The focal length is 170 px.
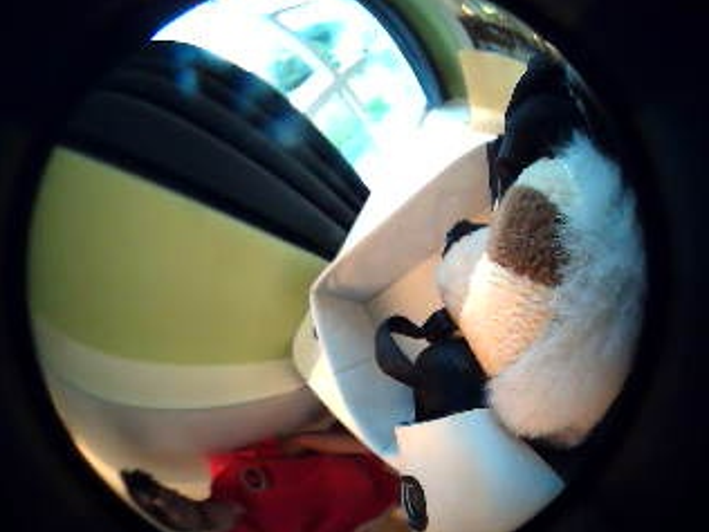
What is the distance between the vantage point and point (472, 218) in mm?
301

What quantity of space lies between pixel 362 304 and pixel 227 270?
275mm

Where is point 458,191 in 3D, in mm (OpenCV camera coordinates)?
(164, -108, 238)

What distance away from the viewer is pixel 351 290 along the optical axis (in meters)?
0.306

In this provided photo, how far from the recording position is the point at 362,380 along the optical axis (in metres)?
0.220

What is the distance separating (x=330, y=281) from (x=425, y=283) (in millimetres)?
175

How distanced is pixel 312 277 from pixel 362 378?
299 mm

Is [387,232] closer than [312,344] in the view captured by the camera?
Yes

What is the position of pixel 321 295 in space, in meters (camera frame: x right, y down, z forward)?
(-0.050, 0.047, 0.274)

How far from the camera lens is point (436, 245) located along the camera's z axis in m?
0.313

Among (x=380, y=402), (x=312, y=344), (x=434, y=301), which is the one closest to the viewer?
(x=380, y=402)

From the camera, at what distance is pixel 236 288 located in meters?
0.297

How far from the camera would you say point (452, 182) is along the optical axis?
0.221 m

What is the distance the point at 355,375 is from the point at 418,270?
21.6 centimetres

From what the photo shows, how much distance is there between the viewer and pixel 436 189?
8.61 inches

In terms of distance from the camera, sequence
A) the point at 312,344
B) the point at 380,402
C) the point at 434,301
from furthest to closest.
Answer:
the point at 312,344 → the point at 434,301 → the point at 380,402

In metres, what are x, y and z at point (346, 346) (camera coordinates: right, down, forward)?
(-0.008, 0.118, 0.243)

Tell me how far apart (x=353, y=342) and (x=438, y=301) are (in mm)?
160

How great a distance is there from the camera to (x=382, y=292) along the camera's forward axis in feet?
1.162

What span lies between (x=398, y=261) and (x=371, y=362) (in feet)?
0.554

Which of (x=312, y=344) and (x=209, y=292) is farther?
(x=312, y=344)

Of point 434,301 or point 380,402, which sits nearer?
point 380,402

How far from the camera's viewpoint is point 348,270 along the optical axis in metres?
0.264
